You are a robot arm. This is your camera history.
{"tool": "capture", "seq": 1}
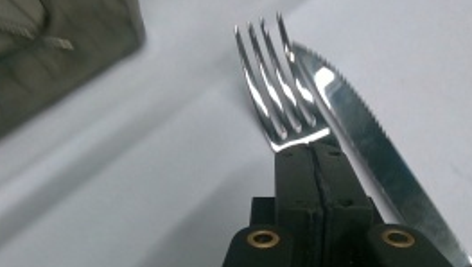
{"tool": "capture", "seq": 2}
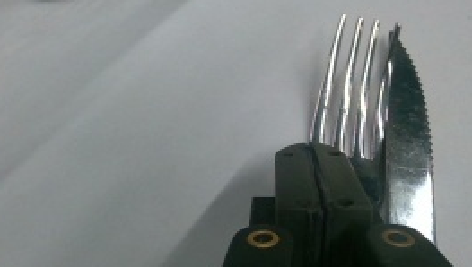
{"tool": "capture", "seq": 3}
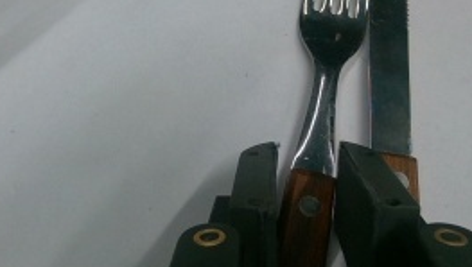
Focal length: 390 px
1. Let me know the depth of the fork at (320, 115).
approximately 4.6 inches
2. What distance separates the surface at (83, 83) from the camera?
approximately 4.9 inches
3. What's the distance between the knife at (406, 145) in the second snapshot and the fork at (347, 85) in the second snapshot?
approximately 1.1 inches
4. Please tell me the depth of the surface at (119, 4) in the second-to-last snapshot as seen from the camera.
approximately 5.5 inches
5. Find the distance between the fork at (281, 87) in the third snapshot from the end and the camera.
approximately 6.2 inches
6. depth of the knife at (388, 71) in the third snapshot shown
approximately 5.1 inches
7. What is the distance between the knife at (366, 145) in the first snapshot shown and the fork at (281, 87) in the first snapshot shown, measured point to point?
approximately 1.6 inches
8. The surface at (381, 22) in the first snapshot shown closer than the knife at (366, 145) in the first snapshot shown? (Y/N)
N
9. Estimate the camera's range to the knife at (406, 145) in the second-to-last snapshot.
approximately 4.6 inches
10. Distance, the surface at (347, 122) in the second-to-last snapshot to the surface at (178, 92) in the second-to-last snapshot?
approximately 2.1 inches
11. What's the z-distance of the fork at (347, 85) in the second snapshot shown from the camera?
approximately 5.2 inches
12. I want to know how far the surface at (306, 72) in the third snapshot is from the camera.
approximately 5.1 inches
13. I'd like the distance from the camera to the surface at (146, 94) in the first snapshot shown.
approximately 6.1 inches
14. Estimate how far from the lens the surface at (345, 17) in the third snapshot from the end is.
approximately 7.0 inches
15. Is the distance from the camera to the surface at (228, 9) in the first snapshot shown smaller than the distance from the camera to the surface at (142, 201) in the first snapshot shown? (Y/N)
N
